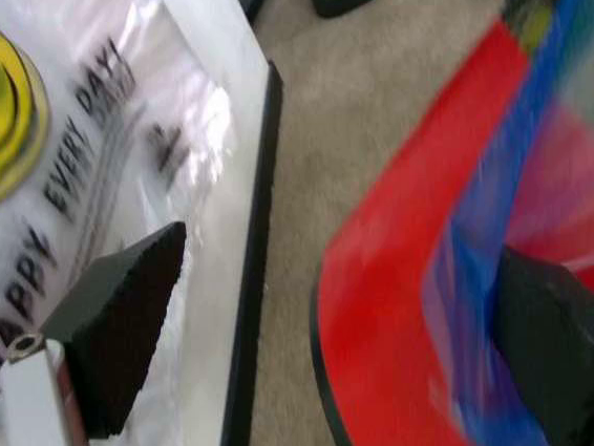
What depth does the camera see the spot near (254, 242) at (centimetres)? Format: JSON
=> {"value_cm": 53.4}
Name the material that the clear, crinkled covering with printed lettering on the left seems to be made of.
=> It seems to be made of thin, transparent plastic.
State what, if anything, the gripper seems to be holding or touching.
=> The right finger seems to be against a blue, shiny, plastic-like item, though the blur makes it hard to tell if it is gripped.
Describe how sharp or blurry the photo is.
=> Quite blurry, especially on the right
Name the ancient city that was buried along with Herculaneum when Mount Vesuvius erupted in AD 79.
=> The city was Pompeii.
I'd like the distance from the camera to the spot at pixel (223, 125). I need it in centimetres. Format: JSON
=> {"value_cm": 35.6}
